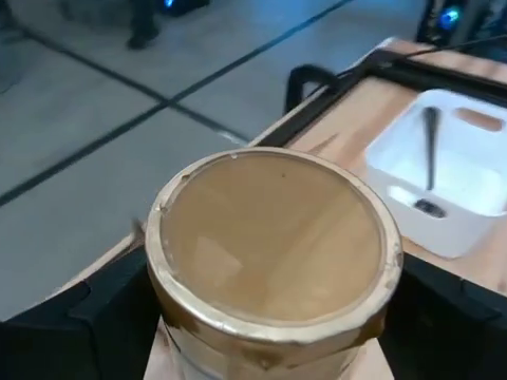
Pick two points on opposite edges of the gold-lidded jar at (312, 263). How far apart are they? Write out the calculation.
Real size ≈ 6.0 cm
Opposite edges: (148, 263), (402, 263)
Size in the image = 402 - 148 = 254 px
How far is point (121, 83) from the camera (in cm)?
253.0
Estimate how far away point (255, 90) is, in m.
2.362
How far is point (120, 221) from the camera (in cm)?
160.0
